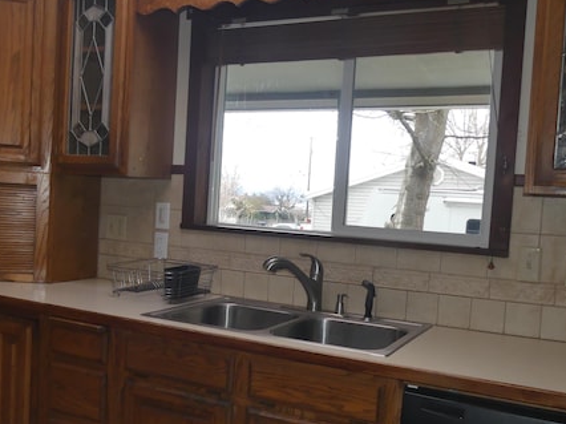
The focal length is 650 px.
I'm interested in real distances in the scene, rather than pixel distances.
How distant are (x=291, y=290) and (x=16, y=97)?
4.79 feet

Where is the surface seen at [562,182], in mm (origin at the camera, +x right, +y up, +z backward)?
(822, 85, -1972)

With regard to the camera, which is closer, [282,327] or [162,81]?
[282,327]

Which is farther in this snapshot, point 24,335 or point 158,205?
point 158,205

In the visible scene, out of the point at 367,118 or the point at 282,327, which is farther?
the point at 367,118

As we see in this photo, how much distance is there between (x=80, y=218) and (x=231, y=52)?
1.06 meters

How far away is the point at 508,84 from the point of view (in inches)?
93.7

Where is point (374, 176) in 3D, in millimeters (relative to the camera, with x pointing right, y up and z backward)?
(369, 145, -2688)

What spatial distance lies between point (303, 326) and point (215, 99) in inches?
45.3

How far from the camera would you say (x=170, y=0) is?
8.51 ft

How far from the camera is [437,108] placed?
2.59m

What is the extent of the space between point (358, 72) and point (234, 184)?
75 cm

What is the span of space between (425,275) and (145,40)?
151 cm

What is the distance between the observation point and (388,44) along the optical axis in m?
2.62

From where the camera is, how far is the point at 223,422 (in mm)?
2040

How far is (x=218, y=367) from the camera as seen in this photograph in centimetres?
205

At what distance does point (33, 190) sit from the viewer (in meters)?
2.87

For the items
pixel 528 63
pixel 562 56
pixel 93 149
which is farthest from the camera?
pixel 93 149

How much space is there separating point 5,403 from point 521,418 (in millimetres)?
1891

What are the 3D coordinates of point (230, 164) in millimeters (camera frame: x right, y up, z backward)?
(-245, 221, -3024)

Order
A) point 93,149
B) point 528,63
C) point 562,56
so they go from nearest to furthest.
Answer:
point 562,56 < point 528,63 < point 93,149

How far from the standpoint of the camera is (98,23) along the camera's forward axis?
2787 mm

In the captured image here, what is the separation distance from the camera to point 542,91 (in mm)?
1999
